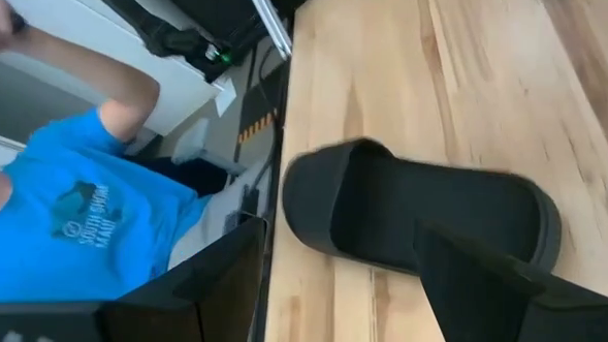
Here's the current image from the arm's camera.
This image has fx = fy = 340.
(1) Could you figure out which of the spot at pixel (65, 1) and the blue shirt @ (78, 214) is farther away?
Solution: The spot at pixel (65, 1).
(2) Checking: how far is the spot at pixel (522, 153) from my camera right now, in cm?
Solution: 23.5 cm.
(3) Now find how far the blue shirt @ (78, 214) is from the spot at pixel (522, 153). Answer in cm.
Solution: 91.9 cm.
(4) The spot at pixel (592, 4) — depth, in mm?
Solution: 239 mm.
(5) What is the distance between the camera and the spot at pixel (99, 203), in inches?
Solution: 33.3 in.
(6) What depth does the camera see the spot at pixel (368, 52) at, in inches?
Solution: 16.1 in.
